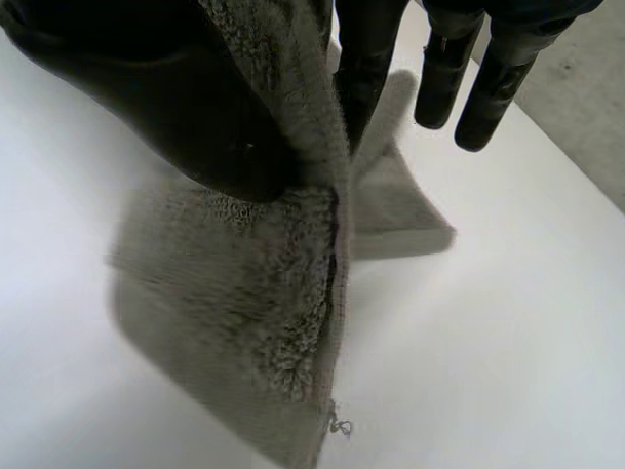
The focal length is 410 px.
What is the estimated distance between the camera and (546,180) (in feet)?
1.735

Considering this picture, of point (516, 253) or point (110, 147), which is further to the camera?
point (516, 253)

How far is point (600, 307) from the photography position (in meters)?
0.445

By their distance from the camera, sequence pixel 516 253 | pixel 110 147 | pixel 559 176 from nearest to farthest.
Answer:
pixel 110 147, pixel 516 253, pixel 559 176

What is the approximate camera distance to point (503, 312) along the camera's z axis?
0.391 meters

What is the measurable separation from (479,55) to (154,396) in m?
0.647

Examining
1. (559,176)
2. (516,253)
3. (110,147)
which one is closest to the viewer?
(110,147)

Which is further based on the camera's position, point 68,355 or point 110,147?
point 110,147

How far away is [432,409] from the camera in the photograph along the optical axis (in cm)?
31.7

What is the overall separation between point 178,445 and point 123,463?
0.032m

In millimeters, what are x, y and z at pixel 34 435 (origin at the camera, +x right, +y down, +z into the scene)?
(-164, 119, 237)

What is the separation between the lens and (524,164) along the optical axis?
526 mm

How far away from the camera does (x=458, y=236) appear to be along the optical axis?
16.47 inches

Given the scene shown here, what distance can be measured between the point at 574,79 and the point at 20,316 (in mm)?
684

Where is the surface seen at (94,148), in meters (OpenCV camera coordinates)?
(-0.176, -0.070, 0.326)

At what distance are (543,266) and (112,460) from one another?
439 millimetres

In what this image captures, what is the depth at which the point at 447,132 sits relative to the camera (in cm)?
49.5

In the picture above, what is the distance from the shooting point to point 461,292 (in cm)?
38.5

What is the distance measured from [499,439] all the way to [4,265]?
391 millimetres

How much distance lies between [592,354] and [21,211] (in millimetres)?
525

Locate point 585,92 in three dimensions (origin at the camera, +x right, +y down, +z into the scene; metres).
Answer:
(0.378, -0.196, 0.554)

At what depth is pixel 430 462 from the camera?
296mm

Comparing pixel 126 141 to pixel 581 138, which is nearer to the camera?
pixel 126 141
